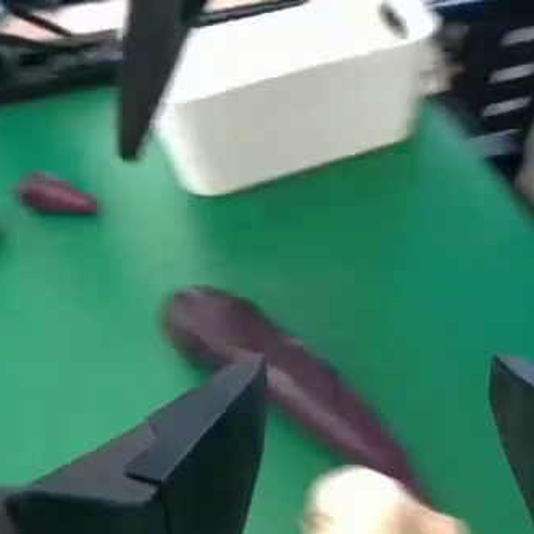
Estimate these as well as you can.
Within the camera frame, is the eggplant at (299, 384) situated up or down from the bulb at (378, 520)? up
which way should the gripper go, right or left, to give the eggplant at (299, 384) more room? right
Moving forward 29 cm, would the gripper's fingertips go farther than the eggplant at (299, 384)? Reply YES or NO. YES
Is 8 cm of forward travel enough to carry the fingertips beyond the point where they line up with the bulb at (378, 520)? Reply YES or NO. YES
